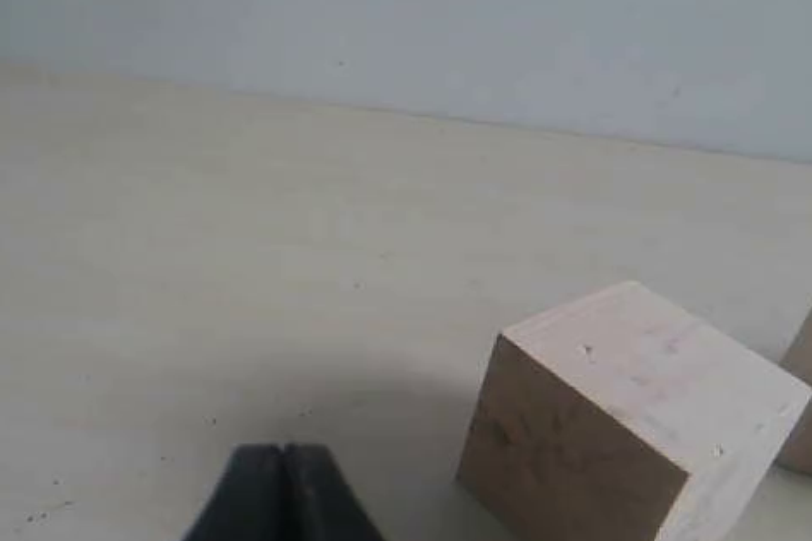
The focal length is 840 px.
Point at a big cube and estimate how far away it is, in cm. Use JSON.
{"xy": [627, 440], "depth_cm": 26.3}
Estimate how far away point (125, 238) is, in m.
0.489
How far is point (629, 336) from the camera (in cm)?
30.3
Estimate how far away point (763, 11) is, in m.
0.584
